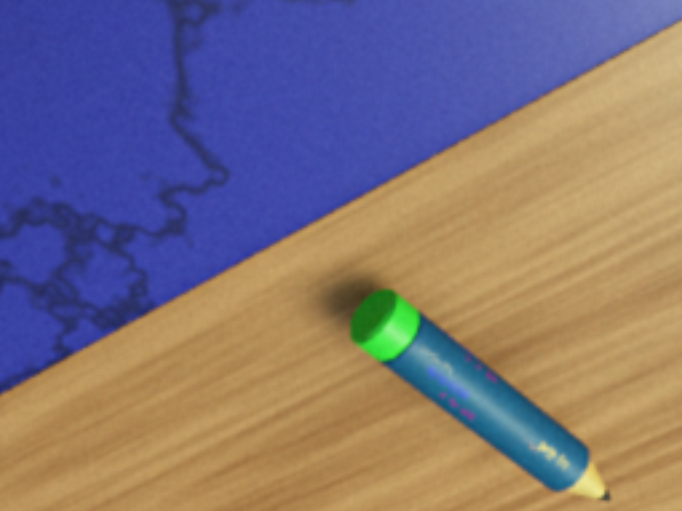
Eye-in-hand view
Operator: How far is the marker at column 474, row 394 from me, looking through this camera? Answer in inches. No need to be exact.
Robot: About 10 in from the camera.
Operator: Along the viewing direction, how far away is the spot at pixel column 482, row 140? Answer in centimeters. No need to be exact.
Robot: Estimated at 22 cm.
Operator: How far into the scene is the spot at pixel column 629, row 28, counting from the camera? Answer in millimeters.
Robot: Maybe 212 mm.
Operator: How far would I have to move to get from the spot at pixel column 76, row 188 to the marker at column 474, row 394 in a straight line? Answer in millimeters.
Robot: Around 100 mm.
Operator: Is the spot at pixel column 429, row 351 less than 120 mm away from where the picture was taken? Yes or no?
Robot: no
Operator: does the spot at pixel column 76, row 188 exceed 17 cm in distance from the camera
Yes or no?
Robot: yes
